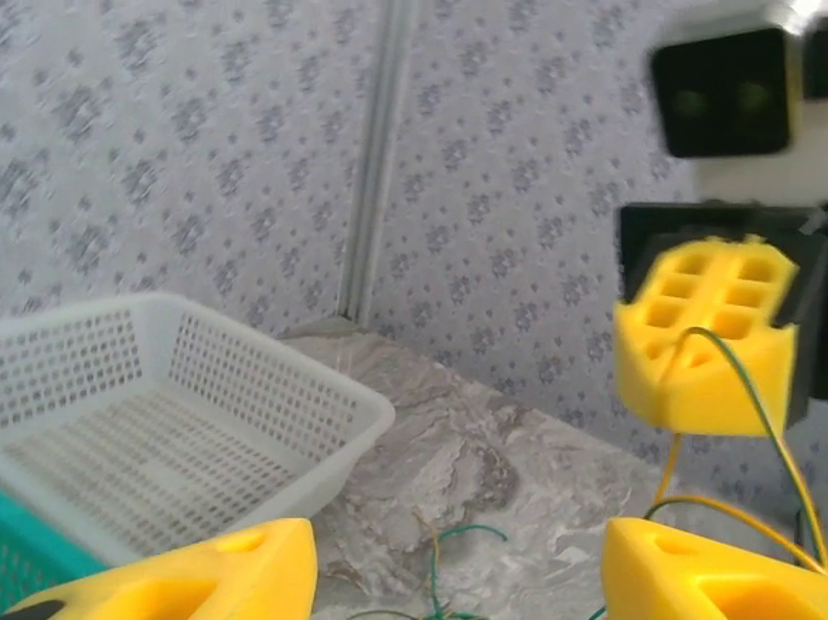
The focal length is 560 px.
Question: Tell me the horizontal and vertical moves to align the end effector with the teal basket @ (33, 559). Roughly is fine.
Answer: Left 10 in, down 7 in.

